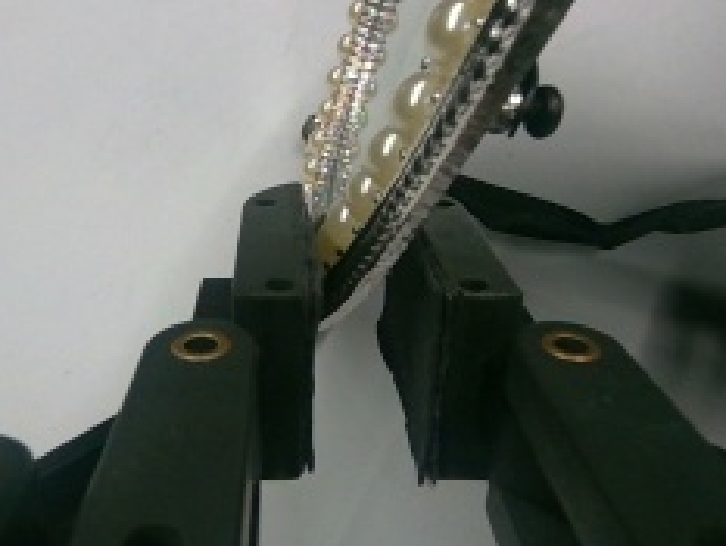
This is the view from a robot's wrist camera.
the black ribbon at <581, 226> or the point at <244, 42> nearer camera	The black ribbon at <581, 226>
more remote of the point at <715, 238> and the point at <381, 507>	The point at <715, 238>
farther from viewpoint the point at <540, 210> vs the point at <1, 51>	The point at <1, 51>
the point at <574, 522> z-depth	7 cm
the point at <456, 344> distance from viewpoint	9 cm
